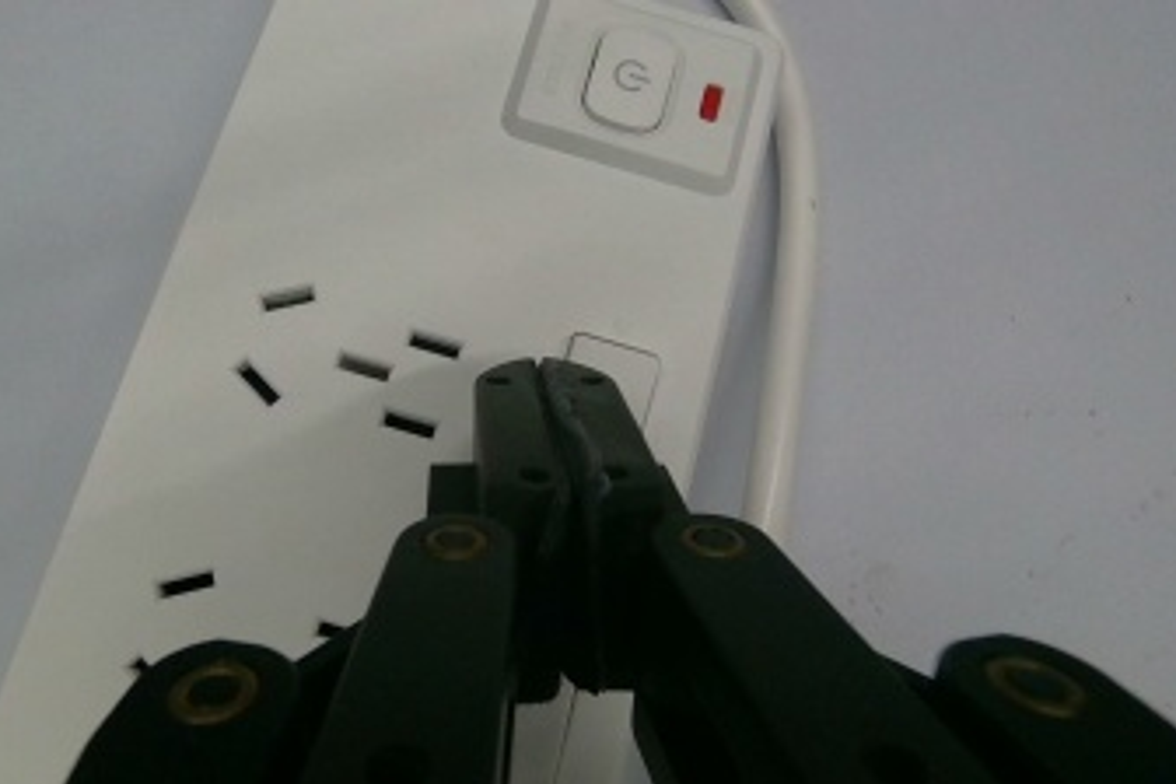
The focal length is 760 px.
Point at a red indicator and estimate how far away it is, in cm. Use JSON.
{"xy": [712, 106], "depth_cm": 12.1}
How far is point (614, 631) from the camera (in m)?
0.079
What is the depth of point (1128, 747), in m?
0.054
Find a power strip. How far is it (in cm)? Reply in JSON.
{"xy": [474, 201], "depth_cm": 11.8}
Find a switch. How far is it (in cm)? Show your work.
Position in the image: (628, 89)
Edges: (594, 69), (671, 91)
Size in pixels = √((671 − 594)² + (91 − 69)²) = 80 px
Actual size ≈ 1.3 cm
Distance = focal length × actual size ÷ size in pixels = 760 × 1.3 ÷ 80 = 12.3 cm
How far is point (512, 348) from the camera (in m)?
0.113
